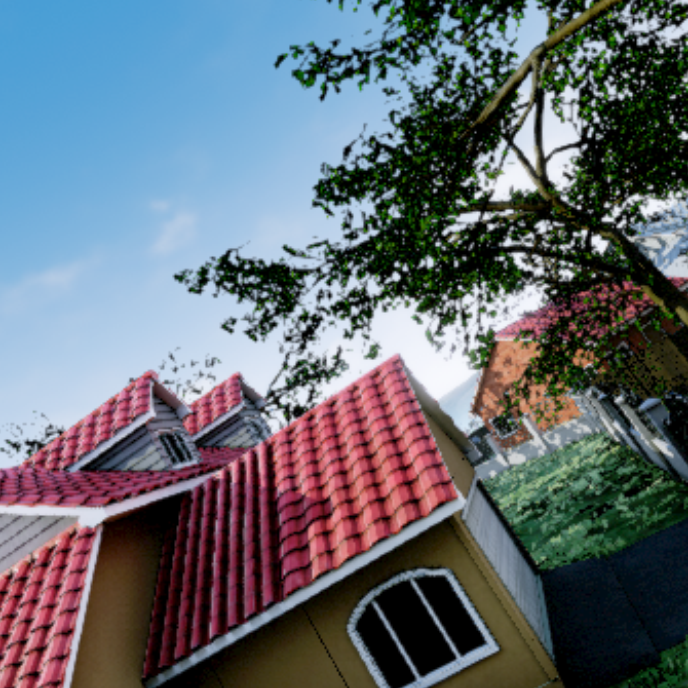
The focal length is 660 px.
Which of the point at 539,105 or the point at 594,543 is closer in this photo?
the point at 594,543

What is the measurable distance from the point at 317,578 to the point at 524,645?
10.7 ft

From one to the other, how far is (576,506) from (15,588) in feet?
53.1

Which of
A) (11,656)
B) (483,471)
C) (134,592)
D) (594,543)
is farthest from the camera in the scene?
(483,471)

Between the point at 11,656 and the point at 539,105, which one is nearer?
the point at 11,656

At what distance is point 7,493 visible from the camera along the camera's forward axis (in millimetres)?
12809

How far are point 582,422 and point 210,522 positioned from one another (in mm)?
24921

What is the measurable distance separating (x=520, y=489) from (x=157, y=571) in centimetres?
2140

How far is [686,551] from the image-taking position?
1323cm

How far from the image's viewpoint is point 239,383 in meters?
22.7

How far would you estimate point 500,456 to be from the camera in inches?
1528

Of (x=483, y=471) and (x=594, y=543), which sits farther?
(x=483, y=471)

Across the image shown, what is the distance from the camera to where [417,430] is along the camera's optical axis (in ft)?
38.2

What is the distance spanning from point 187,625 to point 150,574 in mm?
1940

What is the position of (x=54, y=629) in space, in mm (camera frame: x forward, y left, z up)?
(10128, 4597, -4503)

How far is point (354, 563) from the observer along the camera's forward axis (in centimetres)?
1042

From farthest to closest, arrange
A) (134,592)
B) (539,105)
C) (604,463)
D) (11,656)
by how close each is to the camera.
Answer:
(604,463) → (539,105) → (134,592) → (11,656)

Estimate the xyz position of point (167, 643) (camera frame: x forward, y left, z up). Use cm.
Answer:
(1132, 311, -521)

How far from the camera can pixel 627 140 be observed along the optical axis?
15.8 meters

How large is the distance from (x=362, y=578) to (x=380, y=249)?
661 cm

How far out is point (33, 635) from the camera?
10.3m

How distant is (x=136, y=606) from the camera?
12.1 m

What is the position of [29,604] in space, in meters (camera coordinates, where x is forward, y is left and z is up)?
(11.13, 5.50, -4.54)
